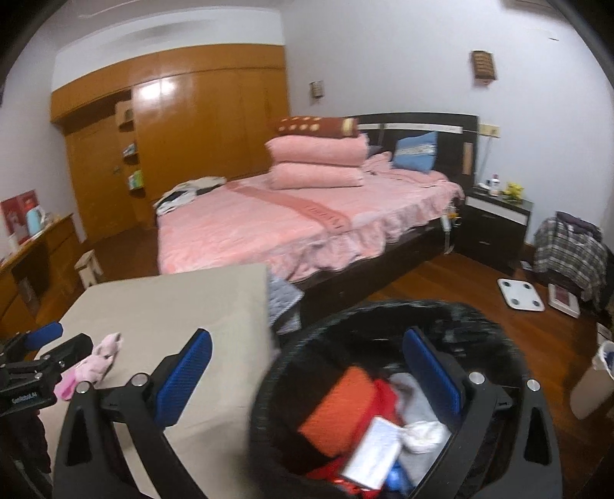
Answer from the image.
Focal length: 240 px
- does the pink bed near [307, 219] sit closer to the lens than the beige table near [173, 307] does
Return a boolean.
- False
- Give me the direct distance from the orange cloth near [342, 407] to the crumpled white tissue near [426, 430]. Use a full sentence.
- The vector from the orange cloth near [342, 407] to the crumpled white tissue near [426, 430] has a length of 125 millimeters.
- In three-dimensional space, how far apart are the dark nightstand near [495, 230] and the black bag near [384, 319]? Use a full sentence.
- In the real scene, the dark nightstand near [495, 230] and the black bag near [384, 319] are separated by 1397 millimeters, point to point.
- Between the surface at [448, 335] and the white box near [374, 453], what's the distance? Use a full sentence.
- The vector from the surface at [448, 335] to the white box near [374, 453] has a length of 194 millimeters.
